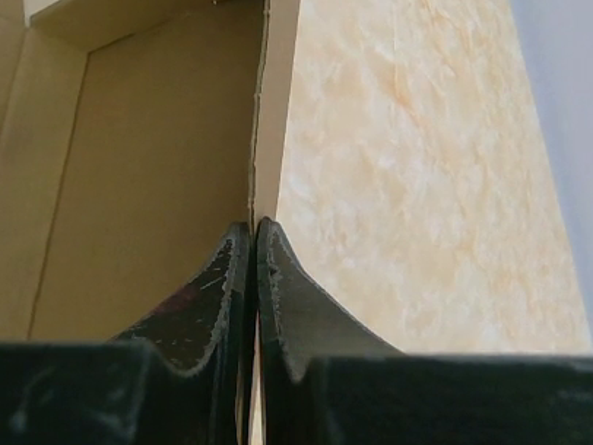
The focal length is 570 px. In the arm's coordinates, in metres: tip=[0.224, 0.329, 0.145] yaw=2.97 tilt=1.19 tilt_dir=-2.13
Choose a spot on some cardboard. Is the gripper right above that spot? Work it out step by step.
Cardboard: at (13, 181)
Where the gripper would land: (134, 237)
Error right in the image ≈ -0.014 m
Error up in the image ≈ 0.024 m
Image right, in the arm's axes = (cos(yaw), sin(yaw)) = (cos(2.97), sin(2.97)) = (-0.985, 0.171)
Image up, in the arm's axes = (-sin(yaw), cos(yaw)) = (-0.171, -0.985)
Move = error right × image right + error up × image up = -0.014 × (-0.985, 0.171) + 0.024 × (-0.171, -0.985) = (0.010, -0.026) m
Goal = tip + move = (0.224, 0.329) + (0.010, -0.026) = (0.234, 0.303) m
Length of the move = √(0.010² + (-0.026)²) = 0.028 m
Lined up (within 0.02 m)? 0.028 ≥ 0.02, so no
